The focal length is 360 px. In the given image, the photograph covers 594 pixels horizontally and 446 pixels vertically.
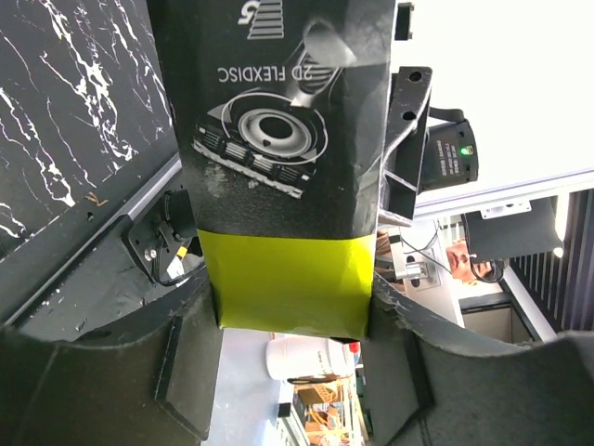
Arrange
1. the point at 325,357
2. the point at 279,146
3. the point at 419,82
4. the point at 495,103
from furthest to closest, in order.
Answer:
1. the point at 495,103
2. the point at 325,357
3. the point at 419,82
4. the point at 279,146

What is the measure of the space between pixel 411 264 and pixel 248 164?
938mm

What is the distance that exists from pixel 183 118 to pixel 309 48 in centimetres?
3.3

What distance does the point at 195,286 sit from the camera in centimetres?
11.3

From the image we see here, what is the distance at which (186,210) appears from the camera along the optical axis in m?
0.45

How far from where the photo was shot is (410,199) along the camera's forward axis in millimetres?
220

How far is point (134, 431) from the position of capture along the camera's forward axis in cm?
6.6

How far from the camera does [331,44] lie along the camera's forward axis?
0.07m

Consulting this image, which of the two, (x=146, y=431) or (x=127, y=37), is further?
(x=127, y=37)

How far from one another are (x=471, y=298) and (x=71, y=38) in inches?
193.39

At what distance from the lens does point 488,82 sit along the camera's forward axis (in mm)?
701

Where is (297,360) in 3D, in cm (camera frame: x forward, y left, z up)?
(68.5, 0.2, -25.5)

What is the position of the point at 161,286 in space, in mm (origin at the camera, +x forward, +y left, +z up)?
(424, 160, -71)

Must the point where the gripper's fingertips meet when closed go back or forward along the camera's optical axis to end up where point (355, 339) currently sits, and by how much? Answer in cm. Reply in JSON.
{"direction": "back", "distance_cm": 2.6}

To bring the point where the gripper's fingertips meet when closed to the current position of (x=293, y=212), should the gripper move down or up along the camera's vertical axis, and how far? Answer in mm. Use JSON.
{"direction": "up", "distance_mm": 23}

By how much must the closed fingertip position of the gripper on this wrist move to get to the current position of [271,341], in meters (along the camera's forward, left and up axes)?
(0.587, 0.053, -0.215)

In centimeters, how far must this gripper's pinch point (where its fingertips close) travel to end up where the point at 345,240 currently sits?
5.7

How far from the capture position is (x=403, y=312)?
94 millimetres

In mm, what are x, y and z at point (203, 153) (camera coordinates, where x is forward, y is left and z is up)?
(87, 23, 18)

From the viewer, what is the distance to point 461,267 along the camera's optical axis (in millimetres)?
978

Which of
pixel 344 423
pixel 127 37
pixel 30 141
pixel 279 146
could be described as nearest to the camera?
pixel 279 146

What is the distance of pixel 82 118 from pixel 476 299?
4912mm

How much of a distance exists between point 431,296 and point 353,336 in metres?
0.94

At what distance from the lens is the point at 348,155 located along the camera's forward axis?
0.09 meters

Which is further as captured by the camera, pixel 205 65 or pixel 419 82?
pixel 419 82

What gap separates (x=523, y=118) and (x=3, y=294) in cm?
86.7
